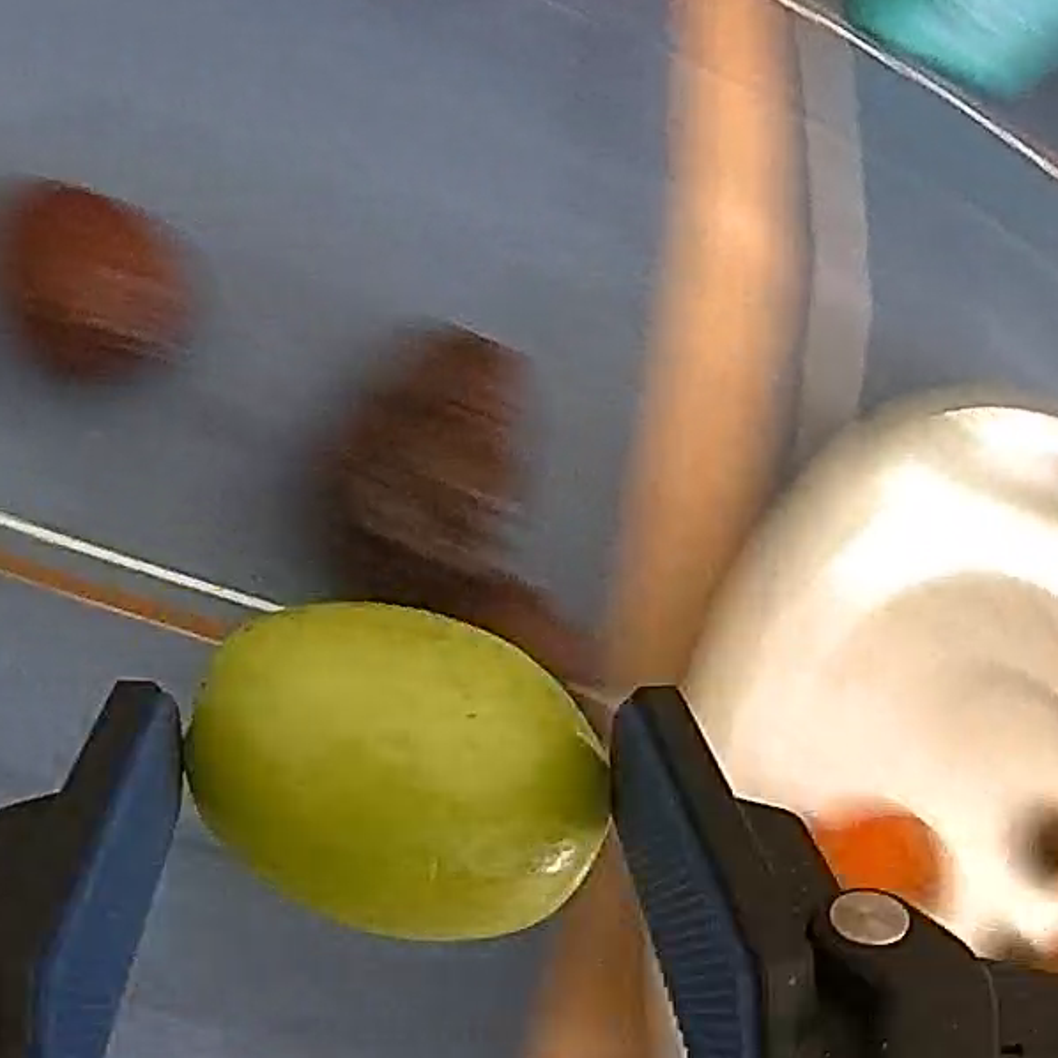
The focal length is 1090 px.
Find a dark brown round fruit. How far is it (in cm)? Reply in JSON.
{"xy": [94, 282], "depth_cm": 18.2}
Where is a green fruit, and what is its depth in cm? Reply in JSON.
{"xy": [398, 768], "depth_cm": 10.7}
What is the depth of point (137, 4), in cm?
23.1
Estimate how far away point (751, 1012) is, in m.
0.068
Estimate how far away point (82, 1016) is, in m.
0.075
